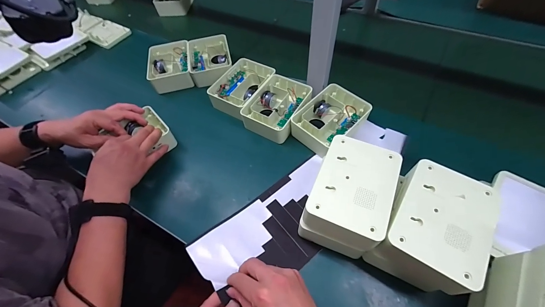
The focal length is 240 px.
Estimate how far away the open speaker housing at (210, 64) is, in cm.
65.9
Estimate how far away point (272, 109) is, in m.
0.518
